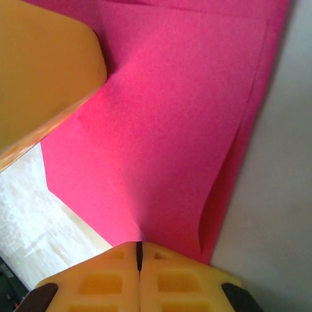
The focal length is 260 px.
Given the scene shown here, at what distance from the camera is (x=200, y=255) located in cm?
7.5

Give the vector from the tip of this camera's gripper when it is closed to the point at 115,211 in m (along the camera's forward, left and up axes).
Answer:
(0.006, 0.010, 0.015)

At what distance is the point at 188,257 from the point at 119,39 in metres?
0.065

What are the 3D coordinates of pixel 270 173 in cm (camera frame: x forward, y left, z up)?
(5.3, -2.3, -0.3)

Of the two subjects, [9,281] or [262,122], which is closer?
[262,122]

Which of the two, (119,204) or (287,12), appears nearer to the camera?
(287,12)

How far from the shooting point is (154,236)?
8.7cm

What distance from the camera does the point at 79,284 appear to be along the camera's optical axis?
0.062 meters

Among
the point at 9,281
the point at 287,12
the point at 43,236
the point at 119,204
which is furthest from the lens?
the point at 9,281

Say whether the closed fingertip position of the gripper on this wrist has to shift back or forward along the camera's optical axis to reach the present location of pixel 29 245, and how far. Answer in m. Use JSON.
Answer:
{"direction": "forward", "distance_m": 0.130}

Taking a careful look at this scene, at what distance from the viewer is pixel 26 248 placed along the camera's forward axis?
9.40 inches

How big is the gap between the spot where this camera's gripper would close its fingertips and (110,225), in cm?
2.0

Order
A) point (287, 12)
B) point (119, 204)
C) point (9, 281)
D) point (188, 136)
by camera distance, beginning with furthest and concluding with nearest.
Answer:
point (9, 281) → point (119, 204) → point (188, 136) → point (287, 12)

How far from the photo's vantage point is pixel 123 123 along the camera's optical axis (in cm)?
7.6

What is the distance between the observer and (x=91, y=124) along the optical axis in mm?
87

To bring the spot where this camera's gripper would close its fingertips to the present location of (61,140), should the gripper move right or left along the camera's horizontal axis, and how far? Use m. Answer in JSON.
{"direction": "left", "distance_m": 0.035}

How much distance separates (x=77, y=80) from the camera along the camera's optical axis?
0.200 ft

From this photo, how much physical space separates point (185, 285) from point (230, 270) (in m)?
0.013

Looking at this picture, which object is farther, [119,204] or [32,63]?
[119,204]

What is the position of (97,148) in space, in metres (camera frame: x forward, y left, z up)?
(0.089, 0.021, 0.003)

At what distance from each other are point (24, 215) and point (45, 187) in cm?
7.3

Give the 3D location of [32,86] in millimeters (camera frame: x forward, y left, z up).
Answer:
(51, 25, 14)

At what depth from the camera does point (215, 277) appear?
66 mm

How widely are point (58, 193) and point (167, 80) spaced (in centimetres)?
9.5

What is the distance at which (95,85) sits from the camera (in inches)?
2.62

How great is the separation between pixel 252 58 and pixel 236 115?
1.1 centimetres

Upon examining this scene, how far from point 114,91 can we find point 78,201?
0.209ft
